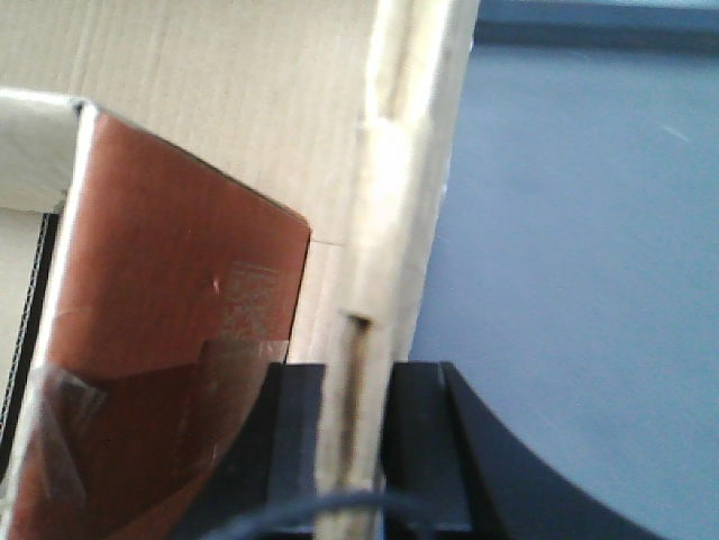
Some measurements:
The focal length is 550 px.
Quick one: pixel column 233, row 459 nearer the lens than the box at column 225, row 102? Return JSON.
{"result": true}
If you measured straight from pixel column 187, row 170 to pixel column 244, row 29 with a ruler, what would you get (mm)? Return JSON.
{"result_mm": 159}
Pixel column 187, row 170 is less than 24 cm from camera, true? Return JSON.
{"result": true}
